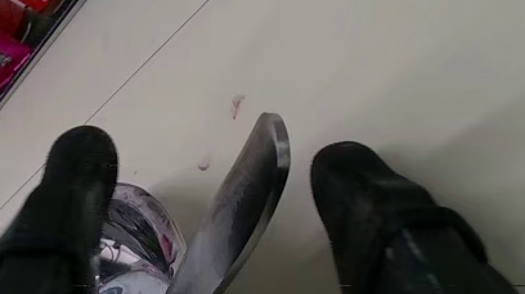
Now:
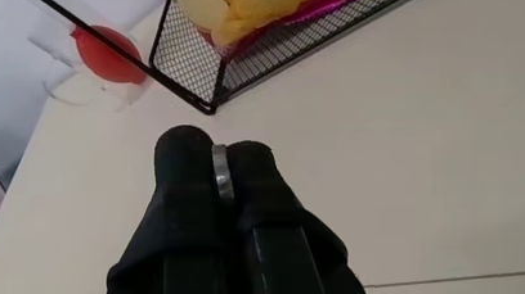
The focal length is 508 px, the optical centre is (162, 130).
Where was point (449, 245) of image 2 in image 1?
[7, 195]
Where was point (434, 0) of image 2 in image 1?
[42, 64]
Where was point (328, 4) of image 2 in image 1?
[6, 77]
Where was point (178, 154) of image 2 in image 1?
on the gripper
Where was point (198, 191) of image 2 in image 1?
on the gripper
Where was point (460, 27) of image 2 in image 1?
[43, 76]
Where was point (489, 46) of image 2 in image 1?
[47, 84]
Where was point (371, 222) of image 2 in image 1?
out of view
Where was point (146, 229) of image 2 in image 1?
on the gripper
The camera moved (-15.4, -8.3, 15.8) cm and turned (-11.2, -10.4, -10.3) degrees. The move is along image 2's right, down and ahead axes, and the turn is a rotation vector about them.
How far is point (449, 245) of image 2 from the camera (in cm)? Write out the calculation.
In image 1: (7, 195)
Lens distortion: small
Corrected for the turn = (7, 195) rotated by (11.2, 10.4, 10.3) degrees = (104, 75)
Parallax in x = 104 - 449 = -345 px
Pixels from centre = 104 - 162 = -58 px
Depth = (focal length * move right - pixels from centre * move ahead) / parallax = (508 * (-15.4) - (-58) * 15.8) / (-345) = (-7823.2 - (-916.4)) / (-345) = -6906.8 / (-345) = 20.0 cm
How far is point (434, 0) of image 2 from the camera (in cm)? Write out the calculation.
In image 1: (42, 64)
Lens distortion: small
Corrected for the turn = (42, 64) rotated by (11.2, 10.4, 10.3) degrees = (156, -51)
Parallax in x = 156 - 434 = -278 px
Pixels from centre = 156 - 162 = -6 px
Depth = (focal length * move right - pixels from centre * move ahead) / parallax = (508 * (-15.4) - (-6) * 15.8) / (-278) = (-7823.2 - (-94.8)) / (-278) = -7728.4 / (-278) = 27.8 cm
